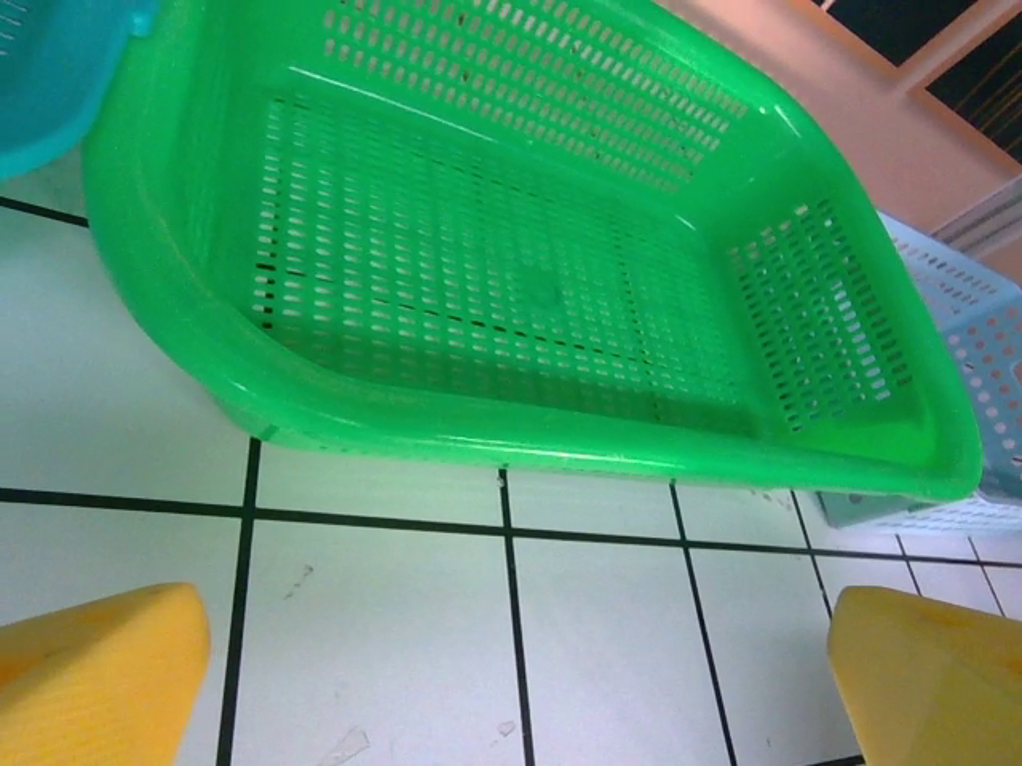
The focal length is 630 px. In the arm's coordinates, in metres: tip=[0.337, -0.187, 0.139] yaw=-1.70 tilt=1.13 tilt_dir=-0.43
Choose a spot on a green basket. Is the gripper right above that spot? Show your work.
Green basket: pixel (526, 434)
Where the gripper would land: (279, 706)
Error right in the image: about 0.022 m
Error up in the image: about 0.051 m
Image right, in the arm's axes = (cos(yaw), sin(yaw)) = (cos(-1.70), sin(-1.70)) = (-0.129, -0.992)
Image up, in the arm's axes = (-sin(yaw), cos(yaw)) = (0.992, -0.129)
Move = error right * image right + error up * image up = 0.022 * (-0.129, -0.992) + 0.051 * (0.992, -0.129) = (0.048, -0.028) m
Goal = tip + move = (0.337, -0.187) + (0.048, -0.028) = (0.385, -0.215) m
Length of the move = sqrt(0.048^2 + (-0.028)^2) = 0.056 m
Lined up (within 0.02 m)? 0.056 >= 0.02, so no
